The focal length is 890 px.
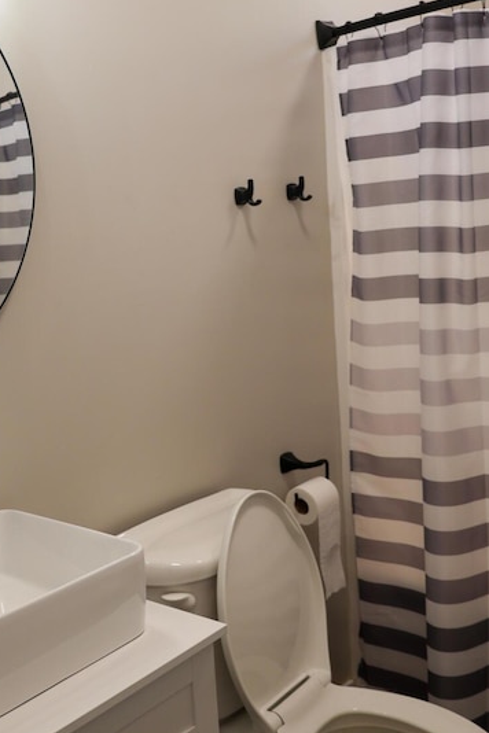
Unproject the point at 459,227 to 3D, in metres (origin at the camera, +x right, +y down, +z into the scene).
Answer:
(0.54, -0.35, 2.27)

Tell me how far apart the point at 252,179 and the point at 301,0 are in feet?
1.82

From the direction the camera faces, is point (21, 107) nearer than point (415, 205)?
Yes

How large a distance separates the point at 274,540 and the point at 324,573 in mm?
356

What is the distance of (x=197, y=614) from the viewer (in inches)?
71.1

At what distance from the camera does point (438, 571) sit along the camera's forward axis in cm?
240

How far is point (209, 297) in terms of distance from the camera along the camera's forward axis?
2.19 meters

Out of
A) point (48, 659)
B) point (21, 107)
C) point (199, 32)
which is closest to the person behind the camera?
point (48, 659)

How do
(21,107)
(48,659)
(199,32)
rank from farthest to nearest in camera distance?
(199,32)
(21,107)
(48,659)

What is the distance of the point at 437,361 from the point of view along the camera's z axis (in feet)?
7.66

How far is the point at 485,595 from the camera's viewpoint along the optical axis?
2.45m

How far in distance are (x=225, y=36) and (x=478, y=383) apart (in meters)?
1.09

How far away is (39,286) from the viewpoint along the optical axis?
177 cm

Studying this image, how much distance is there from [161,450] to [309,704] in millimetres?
626

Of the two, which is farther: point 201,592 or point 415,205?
point 415,205

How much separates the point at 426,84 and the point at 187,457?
3.62 feet

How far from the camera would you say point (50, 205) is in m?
1.78

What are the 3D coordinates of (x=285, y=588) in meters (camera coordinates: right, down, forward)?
(0.09, 0.48, 2.00)

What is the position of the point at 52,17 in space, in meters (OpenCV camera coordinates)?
(-0.39, -0.71, 1.74)

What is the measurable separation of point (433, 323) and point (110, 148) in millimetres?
951

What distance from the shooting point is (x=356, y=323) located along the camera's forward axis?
8.22ft

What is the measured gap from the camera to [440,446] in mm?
2363

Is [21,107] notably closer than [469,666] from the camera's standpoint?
Yes
